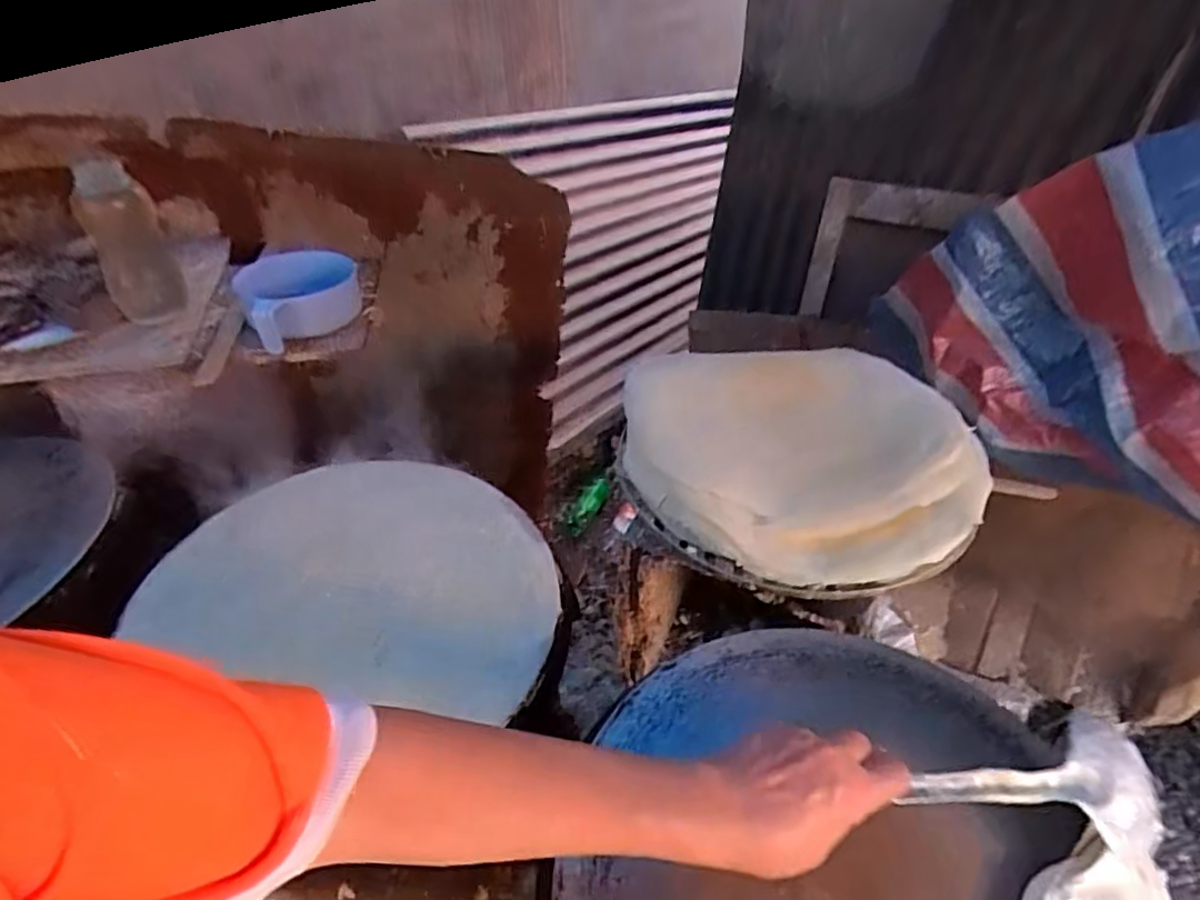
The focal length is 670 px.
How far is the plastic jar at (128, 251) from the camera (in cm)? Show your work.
Endpoints: (90, 157), (163, 322)
Real size ≈ 22.4 cm
Size in pixels = √((163 - 90)² + (322 - 157)²) = 180 px
Distance from the camera = focal length · real size / size in pixels = 670 · 22.4 / 180 = 83.4 cm
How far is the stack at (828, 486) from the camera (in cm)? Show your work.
Endpoints: (622, 477), (990, 466)
Real size ≈ 41.1 cm
Size in pixels = √((990 - 622)² + (477 - 466)²) = 368 px
Distance from the camera = focal length · real size / size in pixels = 670 · 41.1 / 368 = 74.8 cm
